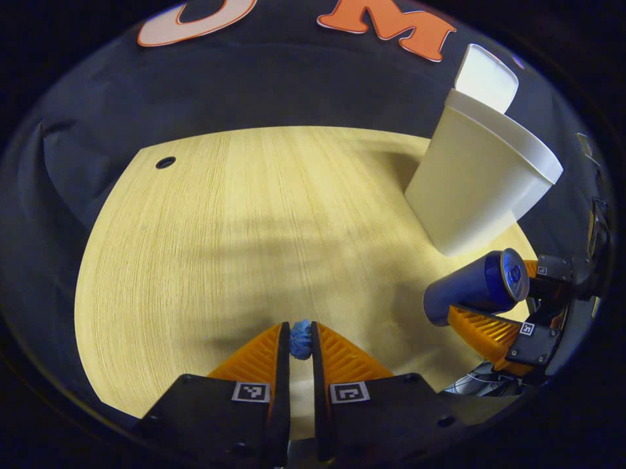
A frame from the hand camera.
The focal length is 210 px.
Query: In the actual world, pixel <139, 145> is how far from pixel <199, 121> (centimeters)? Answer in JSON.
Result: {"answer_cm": 18.6}
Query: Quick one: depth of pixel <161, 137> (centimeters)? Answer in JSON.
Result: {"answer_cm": 37.7}
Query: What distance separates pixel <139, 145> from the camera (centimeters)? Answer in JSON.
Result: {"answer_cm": 36.0}
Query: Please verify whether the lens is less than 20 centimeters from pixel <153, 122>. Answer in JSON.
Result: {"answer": false}
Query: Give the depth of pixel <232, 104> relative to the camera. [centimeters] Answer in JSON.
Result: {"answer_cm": 38.1}
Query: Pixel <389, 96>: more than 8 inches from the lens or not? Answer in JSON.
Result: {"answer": true}
